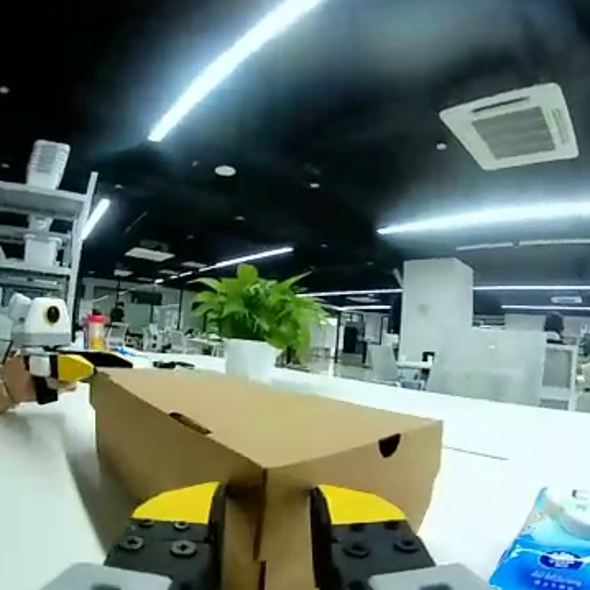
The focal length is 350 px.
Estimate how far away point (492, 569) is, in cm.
14.6
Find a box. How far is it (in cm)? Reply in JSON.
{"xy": [173, 431], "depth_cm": 18.0}
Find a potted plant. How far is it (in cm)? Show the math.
Position in the image: (262, 316)
Edge pixels: (220, 335), (300, 292)
Span in the image = √((300 − 220)² + (335 − 292)²) = 91 px
Physical span ≈ 24.5 cm
Depth = focal length × physical span ÷ span in the image = 350 × 24.5 ÷ 91 = 94.2 cm
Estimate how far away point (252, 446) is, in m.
0.144
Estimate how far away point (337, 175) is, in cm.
315.8
